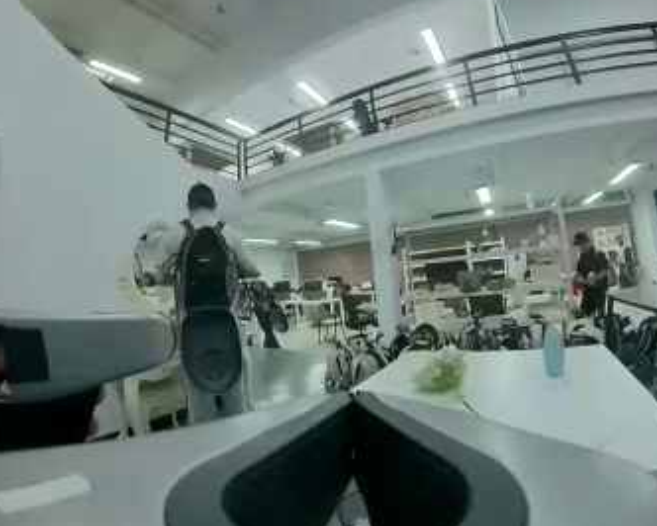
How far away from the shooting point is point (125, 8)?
3.683m

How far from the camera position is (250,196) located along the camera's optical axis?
474.4 cm

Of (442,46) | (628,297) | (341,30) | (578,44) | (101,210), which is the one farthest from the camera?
(442,46)

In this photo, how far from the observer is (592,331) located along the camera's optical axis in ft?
6.096

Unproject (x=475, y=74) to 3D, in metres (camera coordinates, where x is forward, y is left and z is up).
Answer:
(3.137, -1.857, 2.441)

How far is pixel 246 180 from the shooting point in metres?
4.688

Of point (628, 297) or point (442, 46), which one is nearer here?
point (628, 297)

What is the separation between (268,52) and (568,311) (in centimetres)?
593.2

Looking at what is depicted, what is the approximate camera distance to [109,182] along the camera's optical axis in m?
1.863

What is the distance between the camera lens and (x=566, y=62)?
2.356 metres

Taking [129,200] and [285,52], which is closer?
[129,200]

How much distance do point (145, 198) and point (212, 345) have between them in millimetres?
1337

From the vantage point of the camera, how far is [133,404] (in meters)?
1.500

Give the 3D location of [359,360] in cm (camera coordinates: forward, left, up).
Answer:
(233.2, -23.6, -78.8)

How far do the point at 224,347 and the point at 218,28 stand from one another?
18.277ft

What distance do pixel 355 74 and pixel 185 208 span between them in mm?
5399

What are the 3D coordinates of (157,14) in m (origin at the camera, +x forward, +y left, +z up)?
(3.846, 3.046, 4.146)

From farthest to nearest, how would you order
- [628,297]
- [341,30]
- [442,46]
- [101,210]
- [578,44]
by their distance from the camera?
[442,46]
[341,30]
[578,44]
[101,210]
[628,297]

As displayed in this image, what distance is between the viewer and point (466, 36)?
175.39 inches

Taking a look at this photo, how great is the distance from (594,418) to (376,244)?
3.190 m

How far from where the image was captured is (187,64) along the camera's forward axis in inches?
203.83

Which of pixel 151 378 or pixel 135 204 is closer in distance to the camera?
pixel 151 378

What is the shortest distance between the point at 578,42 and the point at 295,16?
4131mm
